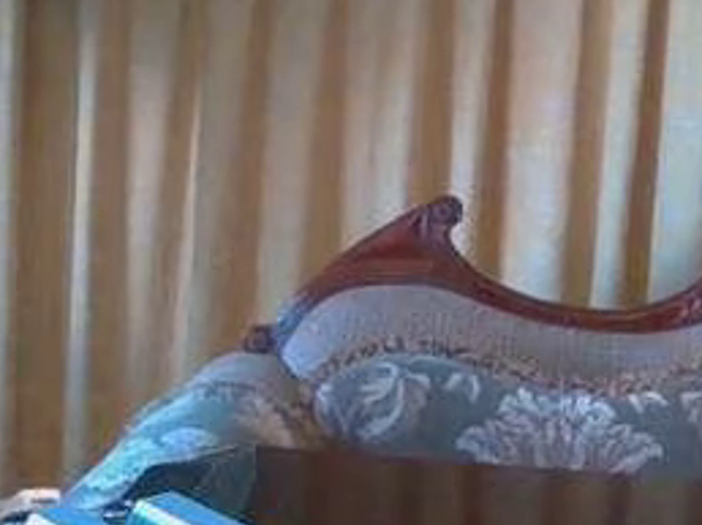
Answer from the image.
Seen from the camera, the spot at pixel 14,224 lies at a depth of two hundred fifty-four centimetres.
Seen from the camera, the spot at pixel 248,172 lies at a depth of two hundred forty-eight centimetres.
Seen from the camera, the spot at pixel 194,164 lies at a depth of two hundred fifty centimetres.
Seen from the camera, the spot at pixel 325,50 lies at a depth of two hundred forty-two centimetres.
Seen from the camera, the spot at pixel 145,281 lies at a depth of two hundred fifty-five centimetres.
